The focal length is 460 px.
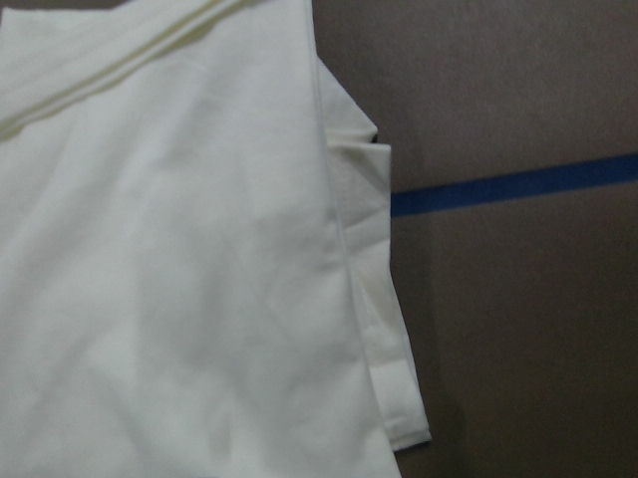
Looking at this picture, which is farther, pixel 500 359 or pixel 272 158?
pixel 272 158

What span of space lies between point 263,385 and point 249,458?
0.029 metres

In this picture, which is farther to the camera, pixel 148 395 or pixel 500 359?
pixel 148 395

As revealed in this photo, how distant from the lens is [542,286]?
16.9 centimetres

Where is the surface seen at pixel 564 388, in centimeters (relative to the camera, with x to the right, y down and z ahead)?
(8.7, 5.4, 16.4)

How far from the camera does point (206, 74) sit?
0.199m

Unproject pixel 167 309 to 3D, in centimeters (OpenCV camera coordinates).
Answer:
(-6.5, 3.1, 19.6)

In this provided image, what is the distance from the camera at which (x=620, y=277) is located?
0.536 ft

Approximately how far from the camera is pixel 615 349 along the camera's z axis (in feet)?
0.530

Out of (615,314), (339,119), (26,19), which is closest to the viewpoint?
(615,314)

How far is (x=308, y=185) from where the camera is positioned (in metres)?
0.185

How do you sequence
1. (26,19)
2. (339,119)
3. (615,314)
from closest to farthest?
(615,314), (339,119), (26,19)

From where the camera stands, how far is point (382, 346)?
7.08 inches

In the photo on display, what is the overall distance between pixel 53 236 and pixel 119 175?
44 mm

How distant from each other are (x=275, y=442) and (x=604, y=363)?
0.409 feet

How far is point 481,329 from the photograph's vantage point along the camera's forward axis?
0.567 feet

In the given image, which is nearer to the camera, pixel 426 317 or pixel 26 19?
pixel 426 317

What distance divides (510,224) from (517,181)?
0.65 inches

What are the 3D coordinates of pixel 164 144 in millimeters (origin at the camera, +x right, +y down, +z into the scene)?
(-68, -41, 201)

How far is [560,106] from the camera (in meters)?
0.174

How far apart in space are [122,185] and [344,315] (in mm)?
115

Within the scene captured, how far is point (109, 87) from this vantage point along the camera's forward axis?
0.212m
